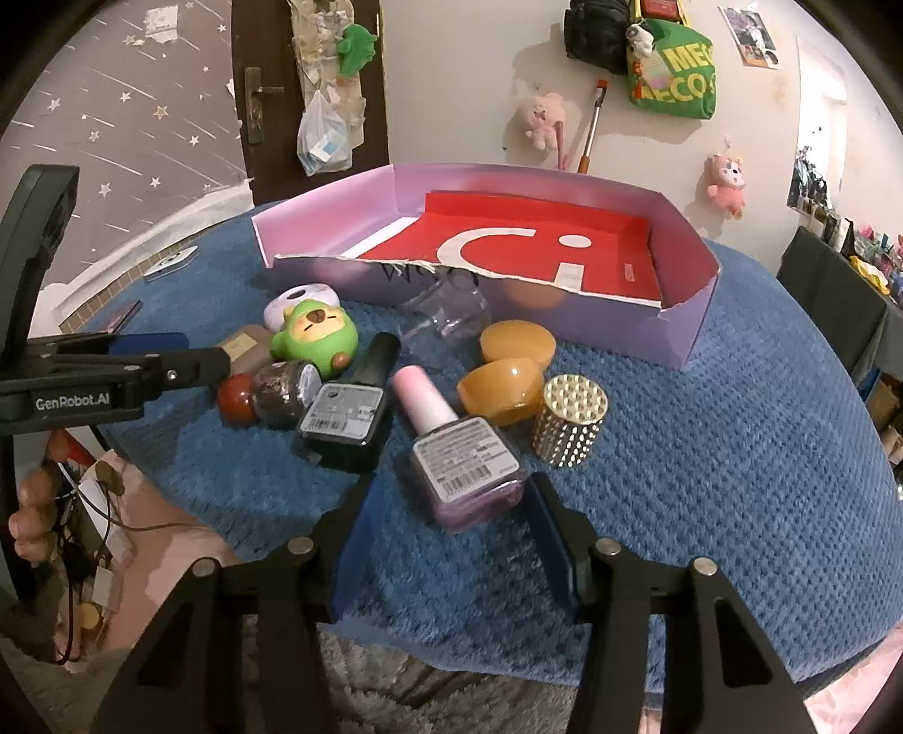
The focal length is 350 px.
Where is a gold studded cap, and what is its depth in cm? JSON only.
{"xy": [570, 421], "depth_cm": 11.5}
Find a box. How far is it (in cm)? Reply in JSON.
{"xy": [564, 322], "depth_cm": 17.8}
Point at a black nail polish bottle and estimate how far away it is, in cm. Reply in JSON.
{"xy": [350, 418], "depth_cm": 13.2}
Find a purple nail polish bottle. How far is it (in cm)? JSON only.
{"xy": [463, 468], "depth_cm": 11.4}
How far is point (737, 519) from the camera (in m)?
0.104
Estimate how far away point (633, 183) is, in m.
1.015
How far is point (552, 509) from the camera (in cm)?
9.2
